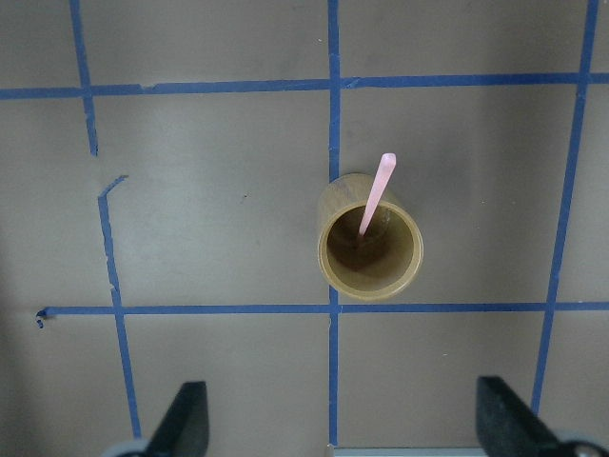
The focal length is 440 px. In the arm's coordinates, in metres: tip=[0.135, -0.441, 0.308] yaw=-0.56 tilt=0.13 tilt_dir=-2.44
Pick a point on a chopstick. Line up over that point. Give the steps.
Chopstick: pixel (376, 199)
Spot straight below the gripper: (331, 248)
Error right in the image: about 0.031 m
Error up in the image: about 0.045 m
Image right, in the arm's axes = (cos(yaw), sin(yaw)) = (cos(-0.56), sin(-0.56)) = (0.847, -0.531)
Image up, in the arm's axes = (-sin(yaw), cos(yaw)) = (0.531, 0.847)
Move = error right * image right + error up * image up = 0.031 * (0.847, -0.531) + 0.045 * (0.531, 0.847) = (0.050, 0.022) m
Target = tip + move = (0.135, -0.441) + (0.050, 0.022) = (0.185, -0.419) m
Length of the move = sqrt(0.050^2 + 0.022^2) = 0.055 m
Lined up before moving (within 0.02 m)? 0.055 >= 0.02, so no
